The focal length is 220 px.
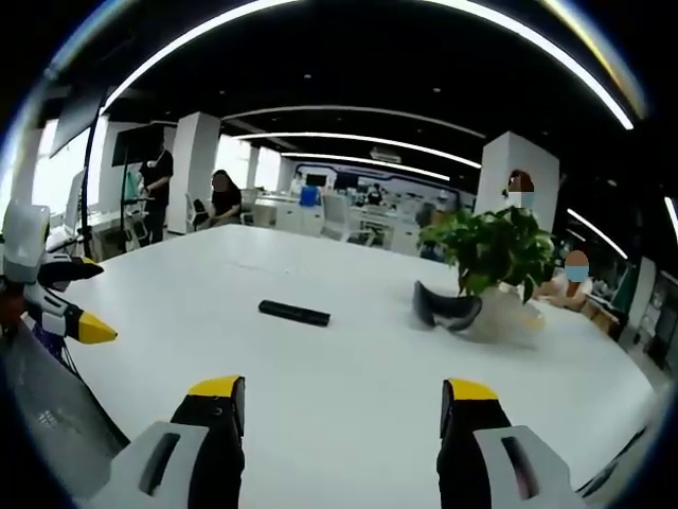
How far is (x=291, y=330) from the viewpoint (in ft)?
1.30

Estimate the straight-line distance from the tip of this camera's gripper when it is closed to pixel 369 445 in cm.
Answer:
15.8

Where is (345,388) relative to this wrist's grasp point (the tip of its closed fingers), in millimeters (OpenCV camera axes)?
(-5, 104, 156)

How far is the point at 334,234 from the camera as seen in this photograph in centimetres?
221.1

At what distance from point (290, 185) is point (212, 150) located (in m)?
2.02

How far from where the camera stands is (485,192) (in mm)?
2624

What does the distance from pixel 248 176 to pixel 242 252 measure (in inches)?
184.10

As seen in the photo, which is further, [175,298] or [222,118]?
[222,118]

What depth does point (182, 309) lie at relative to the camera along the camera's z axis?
0.38m

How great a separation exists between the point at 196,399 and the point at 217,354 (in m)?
0.26

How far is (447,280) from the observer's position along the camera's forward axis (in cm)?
83.0

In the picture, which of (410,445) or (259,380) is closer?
(410,445)

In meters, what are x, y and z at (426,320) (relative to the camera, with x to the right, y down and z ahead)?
(0.187, 0.103, 0.461)

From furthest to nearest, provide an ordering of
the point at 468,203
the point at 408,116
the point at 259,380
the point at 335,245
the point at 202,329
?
the point at 468,203
the point at 408,116
the point at 335,245
the point at 202,329
the point at 259,380

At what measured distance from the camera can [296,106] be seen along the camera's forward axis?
2.96 m

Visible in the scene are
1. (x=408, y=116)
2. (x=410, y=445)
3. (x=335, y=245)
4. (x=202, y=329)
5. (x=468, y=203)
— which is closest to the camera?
(x=410, y=445)

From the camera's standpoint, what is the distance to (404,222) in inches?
105.07

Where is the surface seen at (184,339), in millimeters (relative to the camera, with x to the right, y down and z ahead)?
(-264, 111, 299)

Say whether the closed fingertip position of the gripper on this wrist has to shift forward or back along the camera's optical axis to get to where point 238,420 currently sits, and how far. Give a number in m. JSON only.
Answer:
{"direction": "back", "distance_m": 0.051}

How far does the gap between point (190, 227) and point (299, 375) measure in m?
3.54

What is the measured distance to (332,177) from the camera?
4709 millimetres

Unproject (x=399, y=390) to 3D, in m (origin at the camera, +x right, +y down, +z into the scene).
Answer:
(0.085, 0.170, 0.287)

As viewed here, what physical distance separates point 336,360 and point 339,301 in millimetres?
207

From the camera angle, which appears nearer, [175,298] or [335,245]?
[175,298]

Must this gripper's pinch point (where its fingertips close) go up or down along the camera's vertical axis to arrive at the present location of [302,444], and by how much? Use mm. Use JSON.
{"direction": "down", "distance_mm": 131}

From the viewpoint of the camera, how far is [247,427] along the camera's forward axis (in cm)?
19.4

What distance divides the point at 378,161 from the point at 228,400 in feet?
17.64
